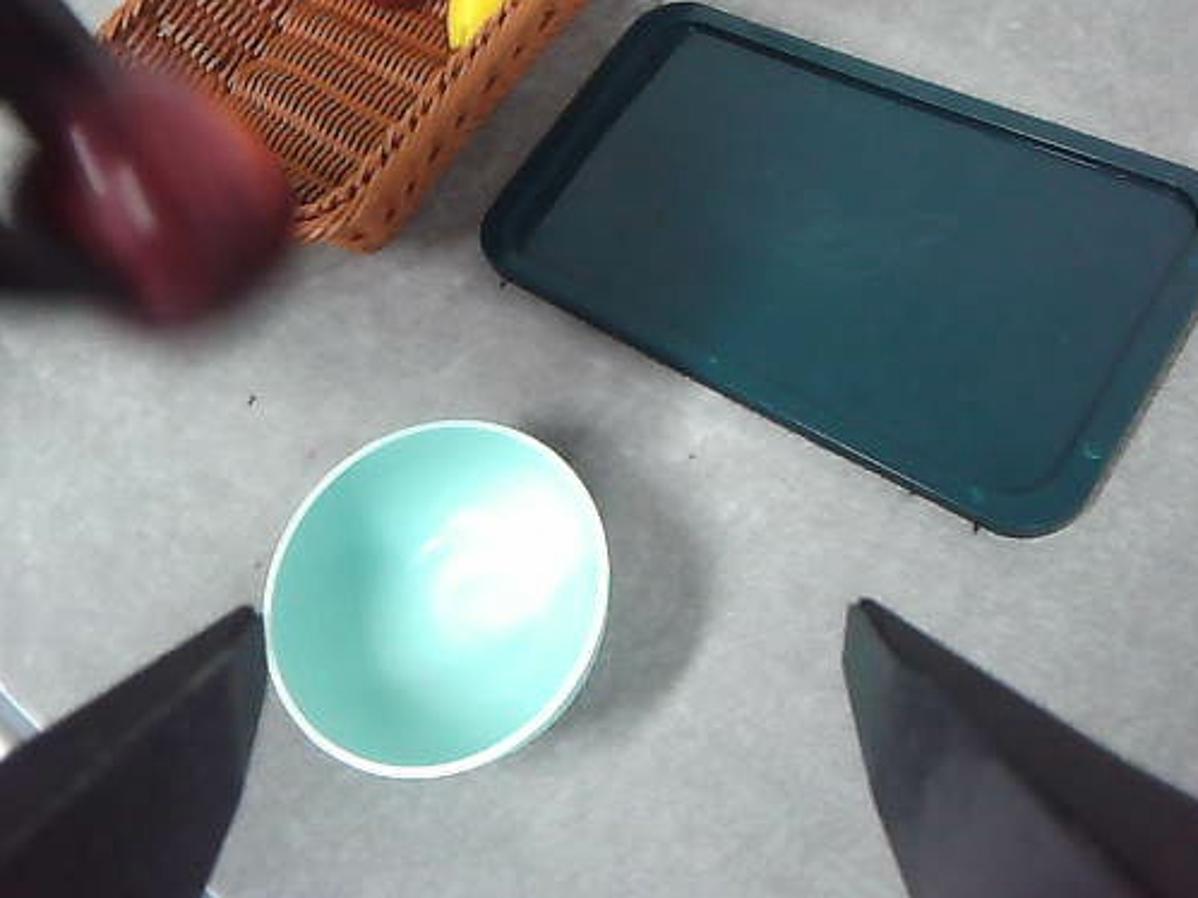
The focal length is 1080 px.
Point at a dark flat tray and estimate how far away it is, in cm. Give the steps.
Location: (875, 262)
Edge pixels: (584, 89), (1158, 385)
Span in the image = √((1158 - 584)² + (385 - 89)²) = 646 px
Physical span ≈ 26.9 cm
Depth = focal length · physical span / span in the image = 1080 · 26.9 / 646 = 45.0 cm
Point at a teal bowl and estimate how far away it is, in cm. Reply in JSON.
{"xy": [438, 596], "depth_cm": 41.2}
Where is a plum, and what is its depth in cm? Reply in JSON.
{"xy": [162, 190], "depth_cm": 22.4}
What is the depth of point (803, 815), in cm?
35.0
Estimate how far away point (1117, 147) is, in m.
0.42
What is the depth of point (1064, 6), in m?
0.47
